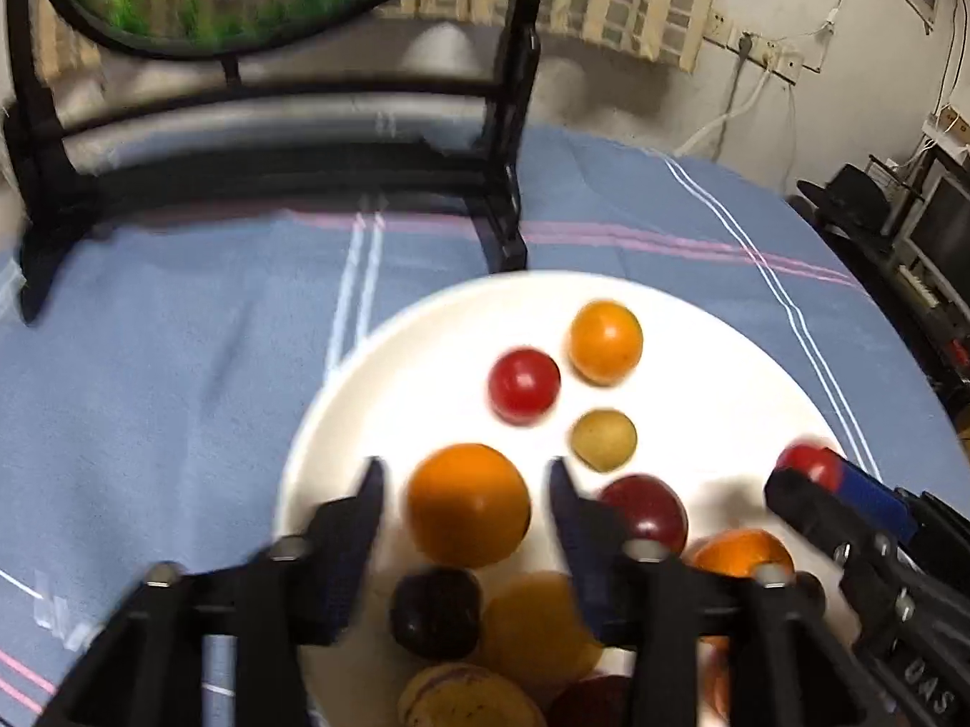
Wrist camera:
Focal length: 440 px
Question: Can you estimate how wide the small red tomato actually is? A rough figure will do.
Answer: 3 cm

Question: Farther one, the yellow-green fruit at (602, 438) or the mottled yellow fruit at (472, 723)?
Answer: The yellow-green fruit

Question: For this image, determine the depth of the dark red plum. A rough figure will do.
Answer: 13 cm

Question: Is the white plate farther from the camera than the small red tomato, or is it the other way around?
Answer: The white plate

